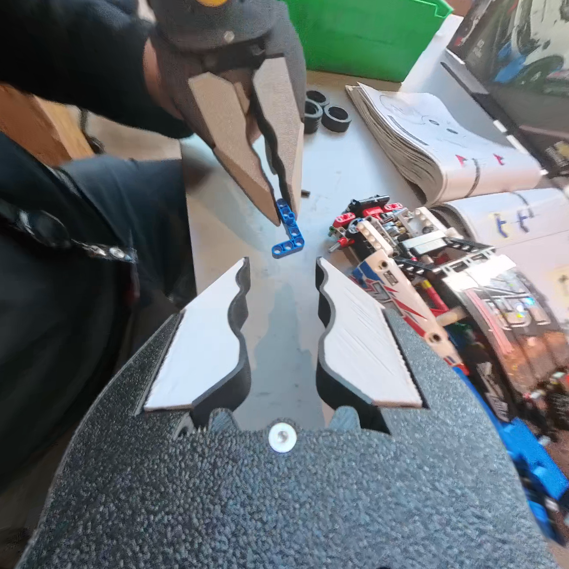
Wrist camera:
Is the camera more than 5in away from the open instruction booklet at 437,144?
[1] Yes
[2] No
[1] Yes
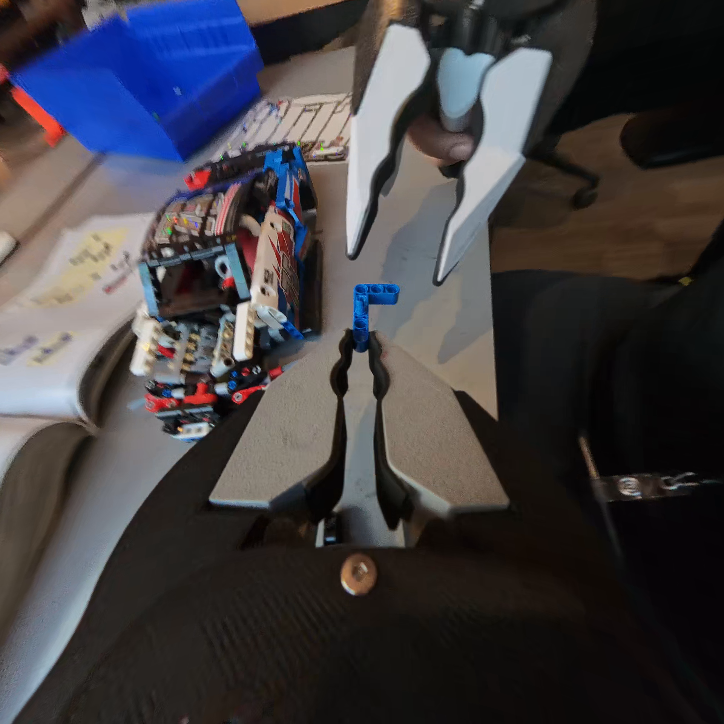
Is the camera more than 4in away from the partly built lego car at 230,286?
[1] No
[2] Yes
[2] Yes
